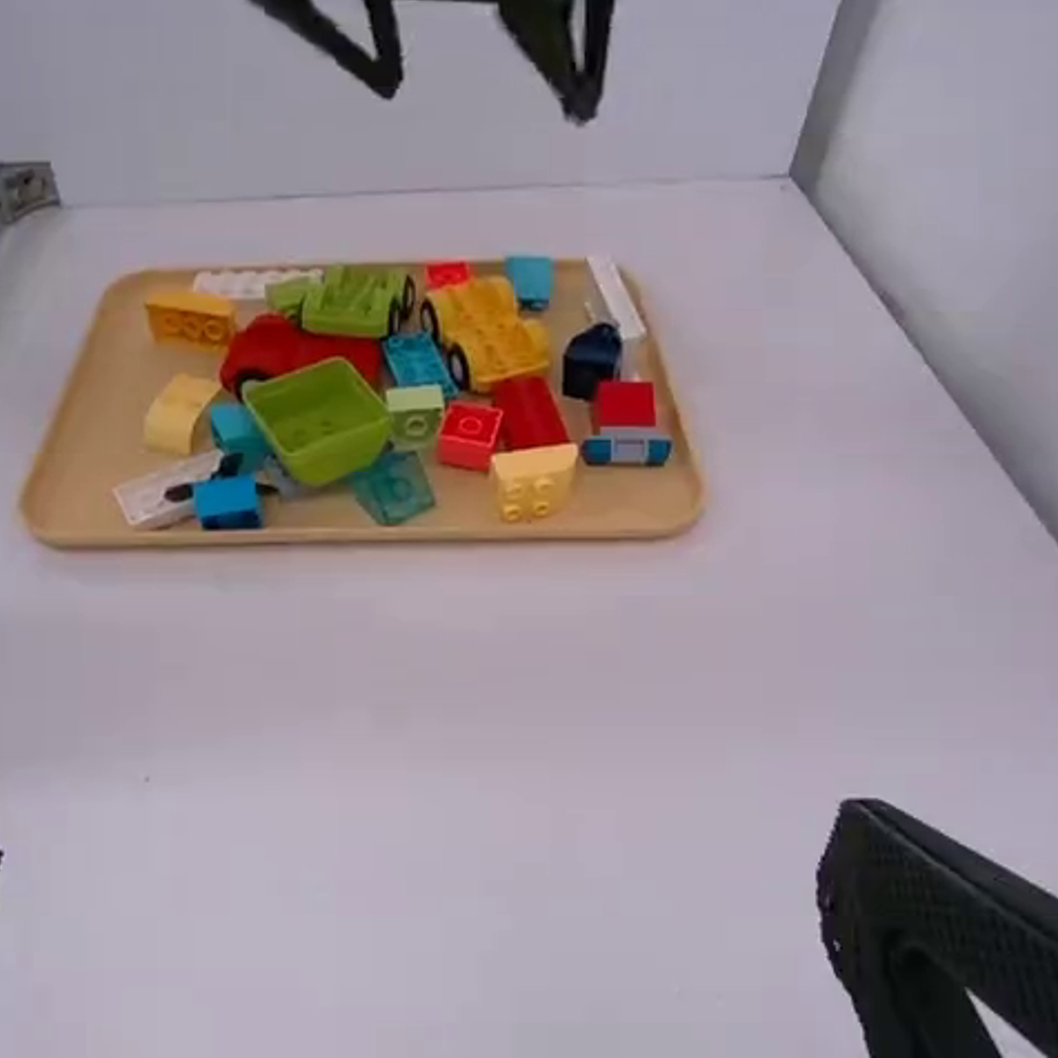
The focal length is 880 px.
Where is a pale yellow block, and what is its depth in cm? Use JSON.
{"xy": [176, 412], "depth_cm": 50.8}
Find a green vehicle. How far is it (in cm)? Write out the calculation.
Position in the image: (365, 303)
Opposite edges: (270, 302), (414, 302)
Apparent span = 414 - 270 = 144 px
Physical span ≈ 9.7 cm
Depth = focal length * physical span / apparent span = 880 * 9.7 / 144 = 59.3 cm
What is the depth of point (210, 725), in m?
0.397
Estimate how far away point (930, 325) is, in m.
0.601
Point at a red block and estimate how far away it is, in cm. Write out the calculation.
Position in the image: (467, 436)
Opposite edges: (462, 468), (475, 404)
Apparent span = sqrt((475 - 462)^2 + (468 - 404)^2) = 65 px
Physical span ≈ 3.8 cm
Depth = focal length * physical span / apparent span = 880 * 3.8 / 65 = 51.4 cm
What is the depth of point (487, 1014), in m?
0.315
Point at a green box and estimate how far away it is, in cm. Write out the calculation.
Position in the image: (321, 414)
Opposite edges: (272, 444), (376, 394)
Apparent span = sqrt((376 - 272)^2 + (444 - 394)^2) = 115 px
Physical span ≈ 6.5 cm
Depth = focal length * physical span / apparent span = 880 * 6.5 / 115 = 49.7 cm
